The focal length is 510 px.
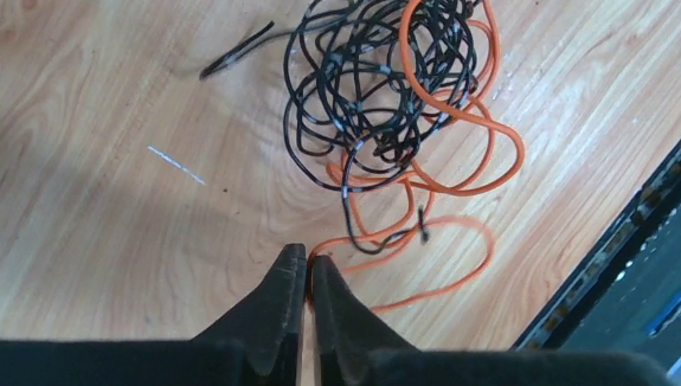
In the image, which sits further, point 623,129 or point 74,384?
point 623,129

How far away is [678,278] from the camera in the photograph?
1.061 ft

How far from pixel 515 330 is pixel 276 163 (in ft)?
0.58

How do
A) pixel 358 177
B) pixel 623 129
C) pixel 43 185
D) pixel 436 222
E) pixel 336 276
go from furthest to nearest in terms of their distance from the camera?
pixel 623 129 → pixel 436 222 → pixel 358 177 → pixel 43 185 → pixel 336 276

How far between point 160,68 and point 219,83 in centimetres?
1.9

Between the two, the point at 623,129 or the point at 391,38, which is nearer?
the point at 391,38

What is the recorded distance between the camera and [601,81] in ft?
0.75

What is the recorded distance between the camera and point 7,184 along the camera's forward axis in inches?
5.79

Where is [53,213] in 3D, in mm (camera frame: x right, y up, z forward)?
(-91, -7, 156)

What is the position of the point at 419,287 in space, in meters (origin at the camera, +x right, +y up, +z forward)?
(0.036, -0.043, 0.237)

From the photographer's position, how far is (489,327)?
27.1 centimetres

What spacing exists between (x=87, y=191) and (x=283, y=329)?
0.10 meters

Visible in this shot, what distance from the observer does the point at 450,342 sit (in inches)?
10.38

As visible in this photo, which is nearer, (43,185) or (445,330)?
(43,185)

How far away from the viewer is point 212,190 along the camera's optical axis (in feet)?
0.58

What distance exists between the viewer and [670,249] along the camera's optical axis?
1.015ft

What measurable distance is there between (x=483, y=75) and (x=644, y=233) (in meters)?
0.17

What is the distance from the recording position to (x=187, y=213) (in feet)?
0.58

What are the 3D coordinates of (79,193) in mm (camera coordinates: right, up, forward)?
(-83, 0, 157)

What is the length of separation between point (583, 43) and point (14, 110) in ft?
0.69

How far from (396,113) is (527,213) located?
0.10m

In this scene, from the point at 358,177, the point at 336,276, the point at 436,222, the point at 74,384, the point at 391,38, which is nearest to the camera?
the point at 74,384

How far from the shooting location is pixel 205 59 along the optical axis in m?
0.16
